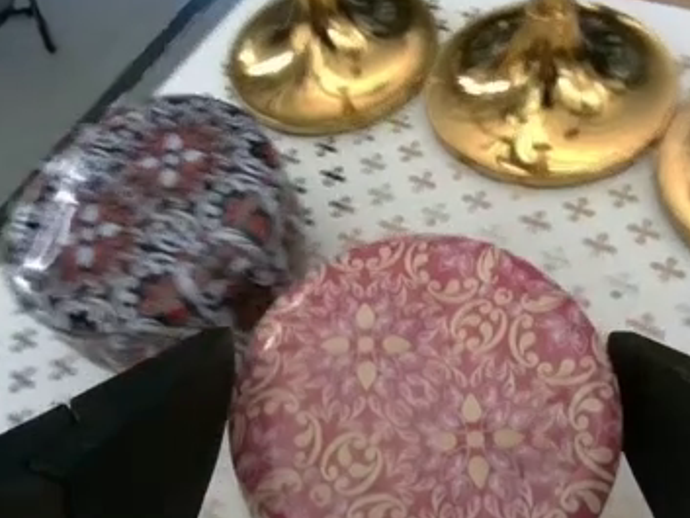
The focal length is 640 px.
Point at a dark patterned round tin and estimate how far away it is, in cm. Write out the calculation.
Location: (153, 243)
Edges: (6, 269), (287, 185)
Apparent size = sqrt((287 - 6)^2 + (269 - 185)^2) = 293 px
Real size: about 6.1 cm
Distance from the camera = focal length * real size / apparent size = 640 * 6.1 / 293 = 13.3 cm
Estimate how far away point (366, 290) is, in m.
0.090
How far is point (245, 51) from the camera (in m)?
0.201
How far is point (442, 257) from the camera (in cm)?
9.1
